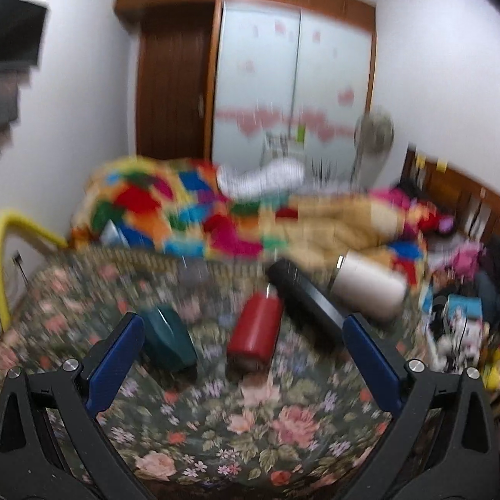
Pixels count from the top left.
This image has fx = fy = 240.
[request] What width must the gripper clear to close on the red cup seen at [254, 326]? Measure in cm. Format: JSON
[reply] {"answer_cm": 6.1}
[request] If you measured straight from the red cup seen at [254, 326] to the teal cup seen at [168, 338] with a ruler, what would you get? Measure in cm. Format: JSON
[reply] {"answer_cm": 11.4}
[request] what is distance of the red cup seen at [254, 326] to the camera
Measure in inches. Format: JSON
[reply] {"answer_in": 11.9}
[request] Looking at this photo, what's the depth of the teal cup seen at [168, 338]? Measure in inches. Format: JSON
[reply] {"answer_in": 10.7}
